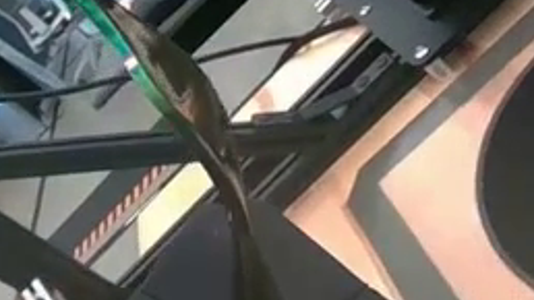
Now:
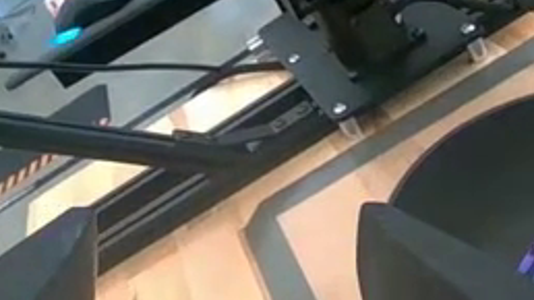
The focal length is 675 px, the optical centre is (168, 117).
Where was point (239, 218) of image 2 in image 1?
[340, 191]
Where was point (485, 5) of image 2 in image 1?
out of view
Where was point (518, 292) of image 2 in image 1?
on the gripper
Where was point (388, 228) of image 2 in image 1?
on the gripper
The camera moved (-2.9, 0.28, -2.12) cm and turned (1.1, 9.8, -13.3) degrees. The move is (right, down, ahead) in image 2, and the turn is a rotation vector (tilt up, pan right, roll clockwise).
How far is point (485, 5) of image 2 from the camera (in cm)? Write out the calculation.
In image 1: out of view, so can't triangulate
Depth by eye ≈ 49.4 cm
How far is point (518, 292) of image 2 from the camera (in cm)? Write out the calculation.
In image 1: it moves with the camera, so can't triangulate
Depth by eye ≈ 7.3 cm
